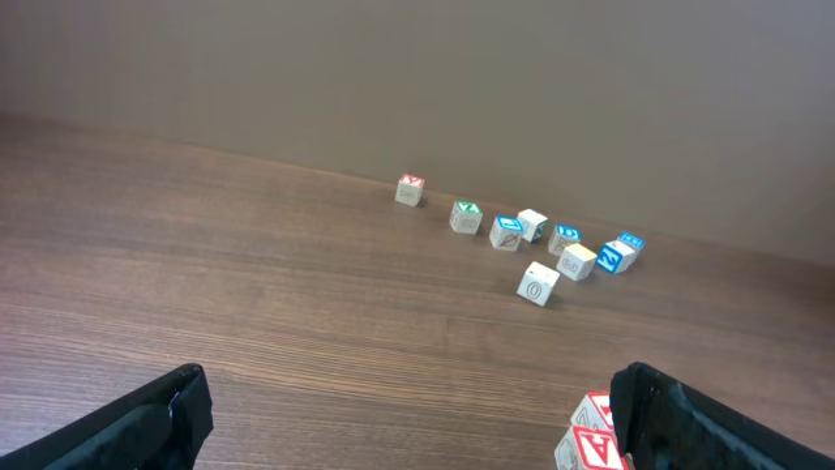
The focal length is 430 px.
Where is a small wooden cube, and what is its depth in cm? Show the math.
Pixel: (505, 233)
Opposite edges: (501, 250), (510, 217)
Apparent span = √((510 − 501)² + (250 − 217)²) = 34 px
True span ≈ 4.2 cm
Distance = focal length × true span / apparent span = 430 × 4.2 / 34 = 53.1 cm
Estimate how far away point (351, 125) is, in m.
0.593
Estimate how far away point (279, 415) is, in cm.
27.0
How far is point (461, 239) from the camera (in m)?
0.523
